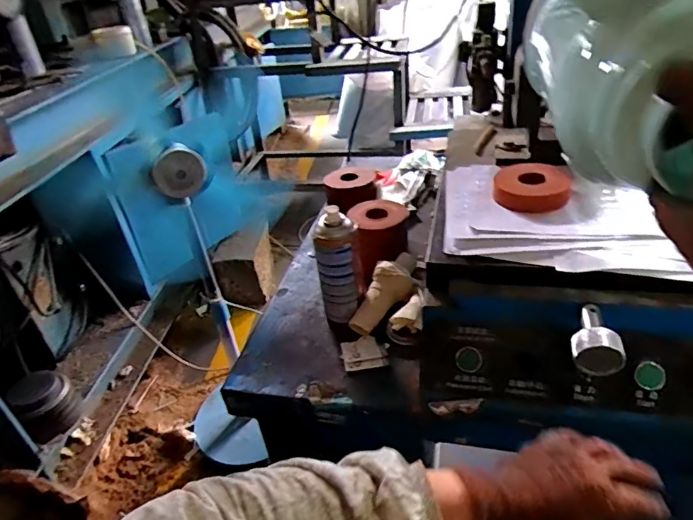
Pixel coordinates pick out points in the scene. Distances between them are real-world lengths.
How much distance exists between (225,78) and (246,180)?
631 millimetres

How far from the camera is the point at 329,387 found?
63.5 centimetres

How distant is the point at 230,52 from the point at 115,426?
167.5cm

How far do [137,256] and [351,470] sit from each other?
1229 mm

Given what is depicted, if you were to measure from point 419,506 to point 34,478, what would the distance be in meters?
0.80

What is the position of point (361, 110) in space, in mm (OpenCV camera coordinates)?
(79, -777, 2509)

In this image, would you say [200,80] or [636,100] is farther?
[200,80]

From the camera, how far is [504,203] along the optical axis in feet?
2.12

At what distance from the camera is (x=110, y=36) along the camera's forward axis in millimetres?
1862

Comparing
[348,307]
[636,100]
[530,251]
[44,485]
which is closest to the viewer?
[636,100]

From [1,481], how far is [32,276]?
736 mm

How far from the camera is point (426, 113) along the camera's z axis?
2192 mm

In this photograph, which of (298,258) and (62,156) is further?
(62,156)

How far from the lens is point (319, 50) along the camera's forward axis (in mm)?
1785

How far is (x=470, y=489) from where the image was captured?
345 mm

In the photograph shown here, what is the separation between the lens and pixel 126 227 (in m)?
1.33

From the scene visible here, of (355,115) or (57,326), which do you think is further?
(355,115)

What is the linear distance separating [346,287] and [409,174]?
0.50 m

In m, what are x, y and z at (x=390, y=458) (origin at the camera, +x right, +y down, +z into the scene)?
(0.031, 0.140, 0.340)

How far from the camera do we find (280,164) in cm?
285.0

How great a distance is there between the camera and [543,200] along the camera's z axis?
24.80 inches

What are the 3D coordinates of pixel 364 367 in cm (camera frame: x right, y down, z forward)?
(2.5, 14.7, 66.4)

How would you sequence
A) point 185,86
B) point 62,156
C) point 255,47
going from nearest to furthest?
point 62,156, point 185,86, point 255,47
